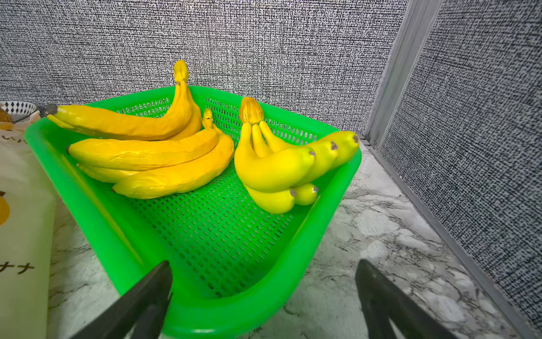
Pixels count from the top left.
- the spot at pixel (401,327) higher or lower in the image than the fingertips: Lower.
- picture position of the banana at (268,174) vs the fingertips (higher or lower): Higher.
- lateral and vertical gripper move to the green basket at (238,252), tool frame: 31 millimetres to the left, 89 millimetres down.
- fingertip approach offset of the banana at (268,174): 106 millimetres.
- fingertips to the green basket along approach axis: 86 millimetres.
